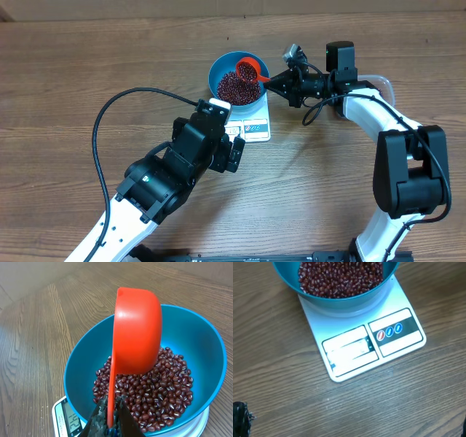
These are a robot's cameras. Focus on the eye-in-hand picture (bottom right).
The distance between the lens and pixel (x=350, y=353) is 32.5 cm.
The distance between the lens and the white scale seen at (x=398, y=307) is 33.7 cm.
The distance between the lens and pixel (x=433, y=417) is 31.7 cm.
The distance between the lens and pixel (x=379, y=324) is 33.2 cm.
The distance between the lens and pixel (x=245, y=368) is 34.2 cm.
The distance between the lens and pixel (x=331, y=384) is 33.2 cm.
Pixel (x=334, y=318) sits 33.3 cm from the camera.
